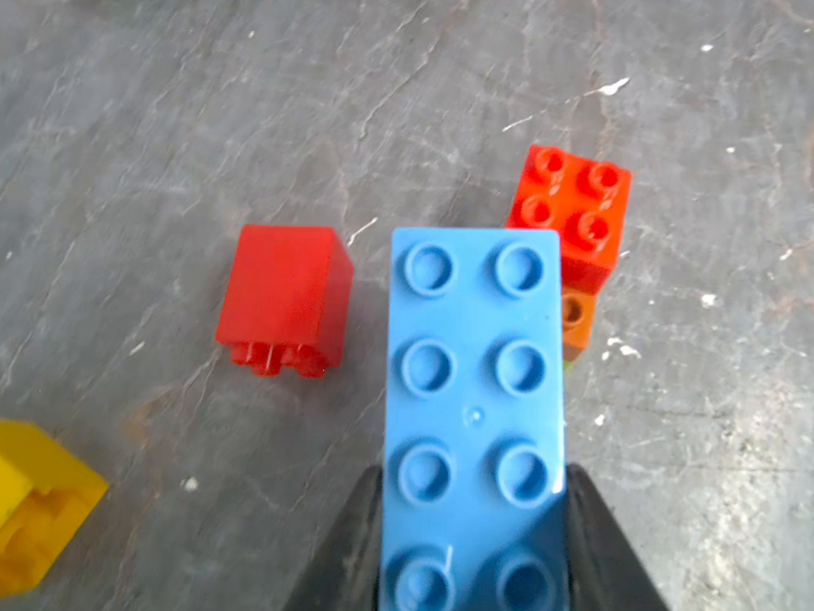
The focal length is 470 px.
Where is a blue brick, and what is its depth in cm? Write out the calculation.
Position in the image: (475, 551)
Edge pixels: (386, 430), (563, 430)
Size in pixels = 563 - 386 = 177 px
Physical size ≈ 3.0 cm
Depth = focal length · physical size / size in pixels = 470 · 3.0 / 177 = 8.0 cm
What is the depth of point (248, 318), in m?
0.150
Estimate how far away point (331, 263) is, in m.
0.161
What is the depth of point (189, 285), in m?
0.187
